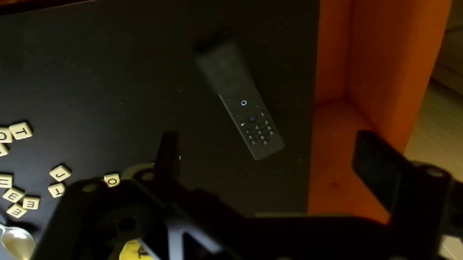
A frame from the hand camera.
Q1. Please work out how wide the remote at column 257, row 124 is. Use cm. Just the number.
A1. 4.4

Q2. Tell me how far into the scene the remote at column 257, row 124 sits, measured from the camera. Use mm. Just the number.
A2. 410

